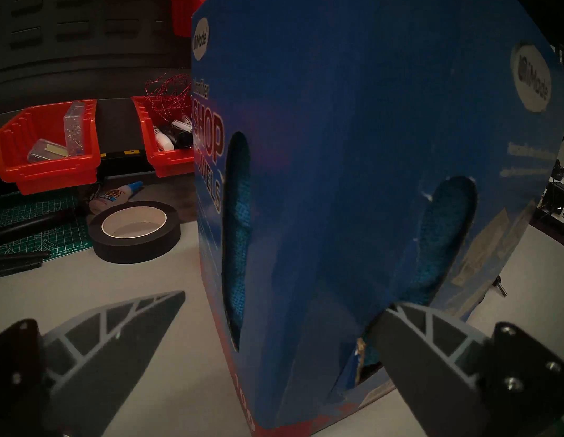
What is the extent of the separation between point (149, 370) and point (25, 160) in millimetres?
266

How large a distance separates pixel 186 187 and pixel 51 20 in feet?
1.108

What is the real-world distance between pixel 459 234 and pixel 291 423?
0.381ft

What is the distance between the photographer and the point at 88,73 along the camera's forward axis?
318mm

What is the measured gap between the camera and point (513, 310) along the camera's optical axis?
0.273 metres

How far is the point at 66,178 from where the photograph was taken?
0.761 feet

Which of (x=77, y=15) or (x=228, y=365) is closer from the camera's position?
(x=228, y=365)

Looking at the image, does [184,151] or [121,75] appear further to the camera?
[121,75]

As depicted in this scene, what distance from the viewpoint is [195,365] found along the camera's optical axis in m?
0.185

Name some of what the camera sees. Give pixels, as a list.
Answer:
- side walls (238,232)

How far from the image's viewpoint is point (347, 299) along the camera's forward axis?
2.88 inches

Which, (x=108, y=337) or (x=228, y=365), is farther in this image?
(x=228, y=365)

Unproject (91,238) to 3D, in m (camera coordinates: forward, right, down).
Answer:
(0.267, -0.220, 0.023)

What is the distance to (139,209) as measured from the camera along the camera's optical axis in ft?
1.085

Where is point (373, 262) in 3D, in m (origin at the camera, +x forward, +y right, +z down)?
(0.068, 0.025, 0.012)

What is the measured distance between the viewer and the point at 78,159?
0.738ft

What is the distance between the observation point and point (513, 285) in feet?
1.041

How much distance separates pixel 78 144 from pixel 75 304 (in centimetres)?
16.4
